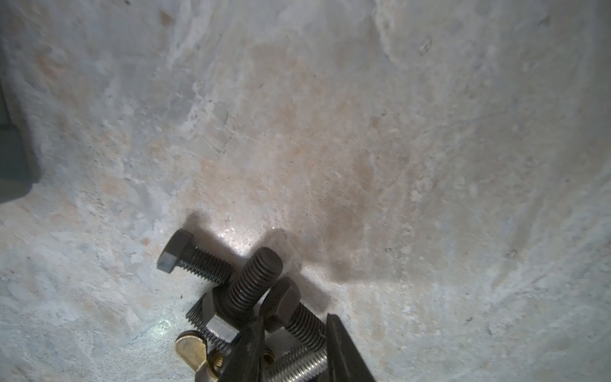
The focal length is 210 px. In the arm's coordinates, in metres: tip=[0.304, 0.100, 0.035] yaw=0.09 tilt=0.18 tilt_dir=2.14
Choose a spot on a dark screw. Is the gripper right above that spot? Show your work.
Dark screw: at (181, 253)
Where the gripper would land: (293, 317)
Error right in the image ≈ -0.051 m
Error up in the image ≈ 0.028 m
Image right, in the arm's axes = (cos(yaw), sin(yaw)) = (cos(0.09), sin(0.09)) = (0.996, 0.090)
Image up, in the arm's axes = (-sin(yaw), cos(yaw)) = (-0.090, 0.996)
Move = error right * image right + error up * image up = -0.051 * (0.996, 0.090) + 0.028 * (-0.090, 0.996) = (-0.053, 0.023) m
New position = tip + move = (0.304, 0.100) + (-0.053, 0.023) = (0.251, 0.123) m
Length of the move = sqrt((-0.053)^2 + 0.023^2) = 0.058 m
Lined up (within 0.02 m)? 0.058 >= 0.02, so no
